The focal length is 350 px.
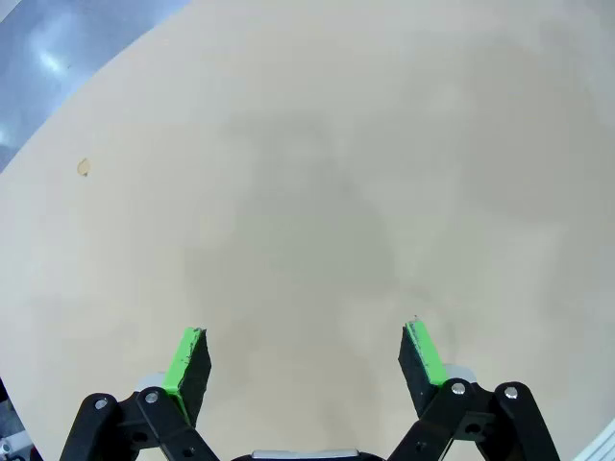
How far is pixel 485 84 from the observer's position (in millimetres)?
259

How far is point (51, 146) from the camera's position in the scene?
0.972 ft

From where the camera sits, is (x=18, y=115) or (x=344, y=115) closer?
(x=344, y=115)

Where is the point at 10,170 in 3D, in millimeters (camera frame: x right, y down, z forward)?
(-354, -78, 302)

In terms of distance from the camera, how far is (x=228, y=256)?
26.3cm

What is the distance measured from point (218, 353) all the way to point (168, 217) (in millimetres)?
117

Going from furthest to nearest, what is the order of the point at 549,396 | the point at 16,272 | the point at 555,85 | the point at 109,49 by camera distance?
1. the point at 109,49
2. the point at 16,272
3. the point at 555,85
4. the point at 549,396

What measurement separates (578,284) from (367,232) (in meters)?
0.193

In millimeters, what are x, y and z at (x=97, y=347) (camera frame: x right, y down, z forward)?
(-189, 101, 265)

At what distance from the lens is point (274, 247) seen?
0.260 metres

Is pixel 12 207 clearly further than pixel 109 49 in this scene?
No

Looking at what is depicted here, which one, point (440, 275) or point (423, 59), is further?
point (423, 59)

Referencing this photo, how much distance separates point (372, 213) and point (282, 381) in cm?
14.3

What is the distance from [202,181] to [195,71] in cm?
11.0

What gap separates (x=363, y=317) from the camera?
0.248 m

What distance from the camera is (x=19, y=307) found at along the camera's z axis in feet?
0.918

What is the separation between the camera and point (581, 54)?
0.832 feet

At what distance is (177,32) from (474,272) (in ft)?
1.159

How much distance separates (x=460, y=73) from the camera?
26.3 centimetres

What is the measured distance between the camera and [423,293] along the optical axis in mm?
245

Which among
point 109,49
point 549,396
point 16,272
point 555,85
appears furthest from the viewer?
point 109,49

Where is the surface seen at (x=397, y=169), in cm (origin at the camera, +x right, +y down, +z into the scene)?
(6.9, -5.1, 25.8)

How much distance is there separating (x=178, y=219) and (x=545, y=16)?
0.433 metres
